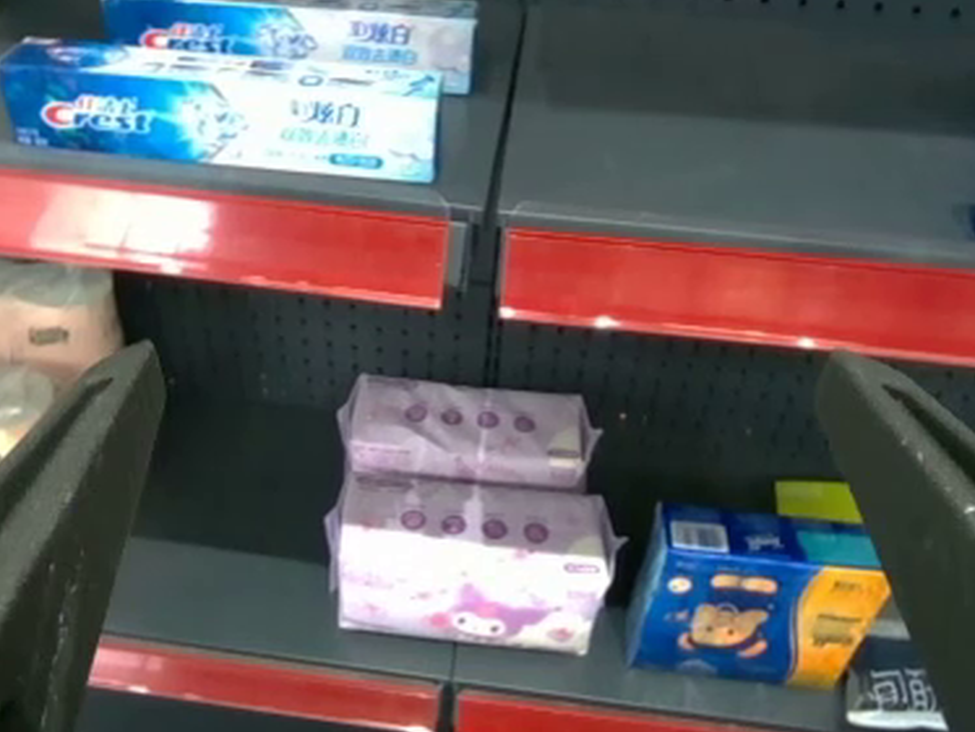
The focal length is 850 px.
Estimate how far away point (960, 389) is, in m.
0.73
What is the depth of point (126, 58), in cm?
38.1
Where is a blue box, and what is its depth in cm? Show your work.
Location: (765, 590)
Endpoints: (638, 582), (879, 611)
Size in pixels = √((879 − 638)² + (611 − 582)²) = 243 px
True size ≈ 16.7 cm
Distance = focal length × true size / size in pixels = 850 × 16.7 / 243 = 58.4 cm
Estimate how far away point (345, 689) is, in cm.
64.5
